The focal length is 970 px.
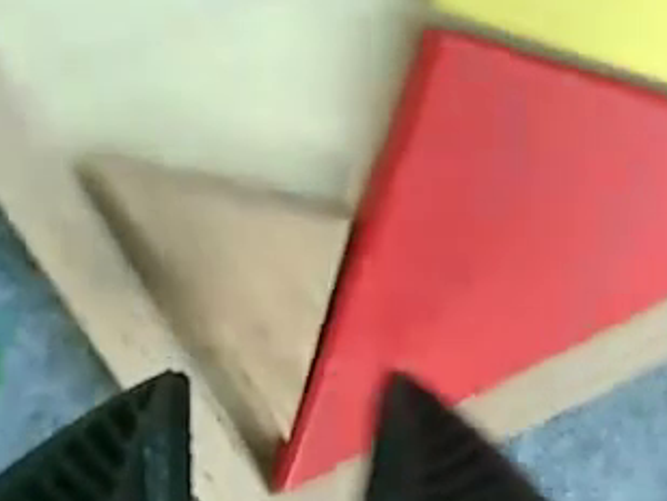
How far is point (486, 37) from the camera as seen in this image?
126 millimetres

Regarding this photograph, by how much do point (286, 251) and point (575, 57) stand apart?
0.045 m

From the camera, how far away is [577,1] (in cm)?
12.4

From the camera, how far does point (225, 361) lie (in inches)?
5.38

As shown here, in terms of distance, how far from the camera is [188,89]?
12.7 cm

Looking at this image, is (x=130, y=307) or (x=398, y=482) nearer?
(x=398, y=482)

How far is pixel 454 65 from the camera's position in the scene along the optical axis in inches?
4.90

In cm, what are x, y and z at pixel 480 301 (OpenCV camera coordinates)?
(2.0, 0.7, 13.6)

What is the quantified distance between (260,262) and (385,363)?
0.074 ft

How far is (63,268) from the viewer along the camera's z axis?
0.126 metres

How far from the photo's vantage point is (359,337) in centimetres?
13.5

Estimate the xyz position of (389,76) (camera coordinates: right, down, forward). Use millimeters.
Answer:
(7, -23, 131)

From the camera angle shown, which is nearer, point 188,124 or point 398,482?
point 398,482

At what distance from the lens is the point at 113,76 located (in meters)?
0.125

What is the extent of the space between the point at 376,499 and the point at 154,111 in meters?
0.057

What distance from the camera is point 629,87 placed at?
0.129 metres

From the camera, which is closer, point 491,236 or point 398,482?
point 398,482

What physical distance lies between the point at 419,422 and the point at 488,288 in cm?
2.9

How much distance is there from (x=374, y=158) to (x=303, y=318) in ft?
0.080

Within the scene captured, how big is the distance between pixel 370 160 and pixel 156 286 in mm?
34

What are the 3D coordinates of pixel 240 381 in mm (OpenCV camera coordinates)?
(-13, 19, 138)
